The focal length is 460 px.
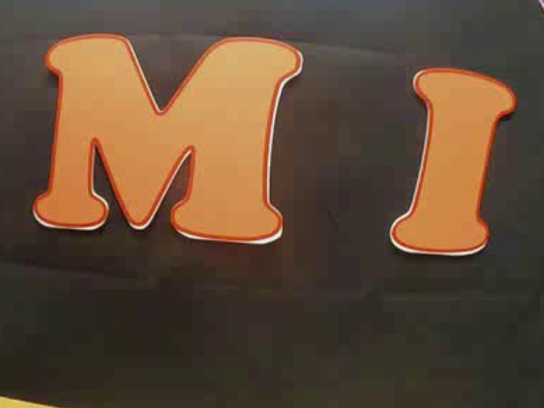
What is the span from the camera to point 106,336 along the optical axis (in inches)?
25.62

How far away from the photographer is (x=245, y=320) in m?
0.644

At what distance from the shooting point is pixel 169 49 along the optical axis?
56.4cm

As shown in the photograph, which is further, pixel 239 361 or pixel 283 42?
pixel 239 361

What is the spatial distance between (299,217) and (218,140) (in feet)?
0.523

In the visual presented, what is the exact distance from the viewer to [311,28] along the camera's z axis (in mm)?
564

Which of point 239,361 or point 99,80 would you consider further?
point 239,361

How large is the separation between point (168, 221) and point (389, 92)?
0.357 m

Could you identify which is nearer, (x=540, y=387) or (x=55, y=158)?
(x=55, y=158)

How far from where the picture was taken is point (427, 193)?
60.0cm

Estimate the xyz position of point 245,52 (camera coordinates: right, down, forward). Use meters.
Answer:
(-0.038, -0.227, 0.563)

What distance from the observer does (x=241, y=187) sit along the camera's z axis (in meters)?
0.596

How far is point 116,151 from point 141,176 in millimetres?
54

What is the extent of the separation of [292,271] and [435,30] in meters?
0.443

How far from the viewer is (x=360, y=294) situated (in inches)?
25.02

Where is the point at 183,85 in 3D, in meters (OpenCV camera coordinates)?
(-0.117, -0.178, 0.569)

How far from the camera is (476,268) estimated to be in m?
0.630

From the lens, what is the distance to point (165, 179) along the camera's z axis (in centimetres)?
59.4

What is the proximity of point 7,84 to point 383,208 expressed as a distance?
59.7 centimetres

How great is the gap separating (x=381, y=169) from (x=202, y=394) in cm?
49.3

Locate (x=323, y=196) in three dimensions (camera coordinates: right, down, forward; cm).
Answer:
(6.9, -1.2, 60.1)
